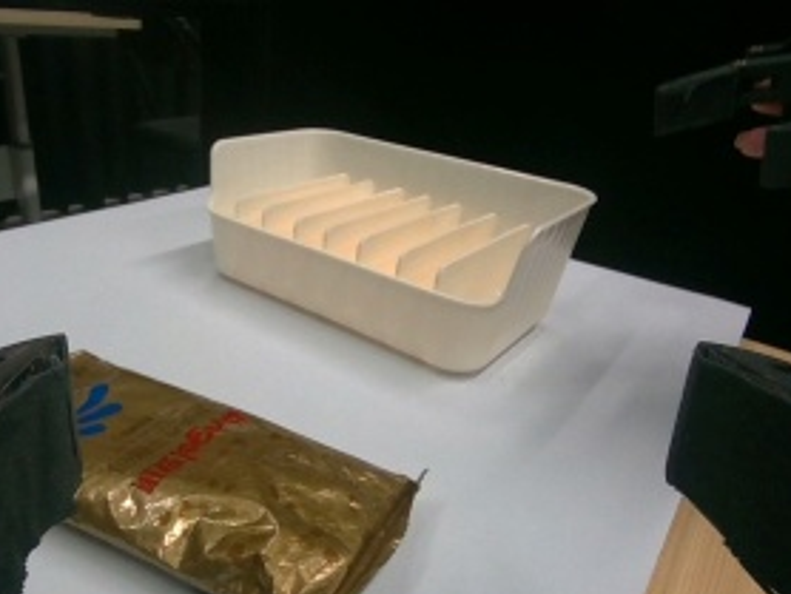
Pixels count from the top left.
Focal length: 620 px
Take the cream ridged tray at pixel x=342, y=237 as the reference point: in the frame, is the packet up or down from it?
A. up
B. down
B.
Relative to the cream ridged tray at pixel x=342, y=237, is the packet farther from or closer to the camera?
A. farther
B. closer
B.
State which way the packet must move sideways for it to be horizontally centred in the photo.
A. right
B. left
A.
